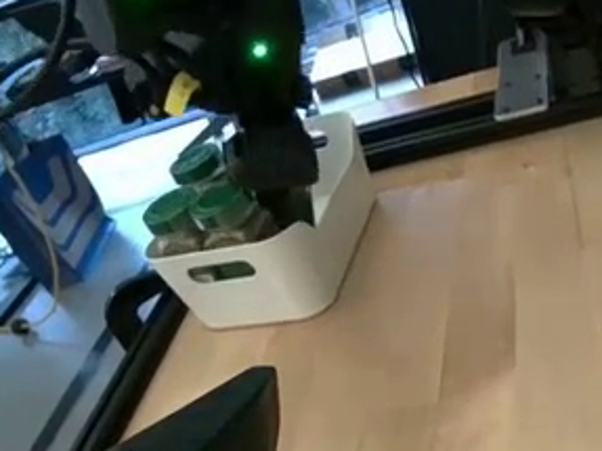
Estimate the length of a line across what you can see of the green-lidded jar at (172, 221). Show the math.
Real size ≈ 4.6 cm
Edges: (167, 194), (178, 252)
Apparent size = √((178 - 167)² + (252 - 194)²) = 59 px
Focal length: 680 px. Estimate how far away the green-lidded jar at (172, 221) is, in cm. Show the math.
Distance = focal length × real size / apparent size = 680 × 4.6 / 59 = 53.0 cm
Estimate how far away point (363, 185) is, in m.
0.60
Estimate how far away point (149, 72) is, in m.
0.41
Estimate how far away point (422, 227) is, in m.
0.57
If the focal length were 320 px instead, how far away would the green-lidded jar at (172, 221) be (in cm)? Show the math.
Distance = focal length × real size / apparent size = 320 × 4.6 / 59 = 24.9 cm
